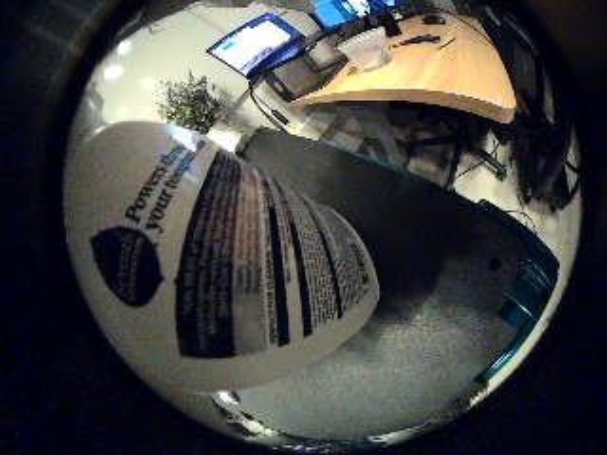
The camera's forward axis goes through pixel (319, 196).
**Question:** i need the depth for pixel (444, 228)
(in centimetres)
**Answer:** 7.6 cm

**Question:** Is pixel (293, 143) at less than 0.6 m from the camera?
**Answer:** yes

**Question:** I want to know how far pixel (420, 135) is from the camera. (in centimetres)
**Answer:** 90.2 cm

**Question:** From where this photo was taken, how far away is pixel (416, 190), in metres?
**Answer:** 0.101 m

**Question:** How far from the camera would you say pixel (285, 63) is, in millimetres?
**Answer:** 282 mm

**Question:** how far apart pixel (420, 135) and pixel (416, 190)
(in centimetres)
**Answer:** 112.4 cm

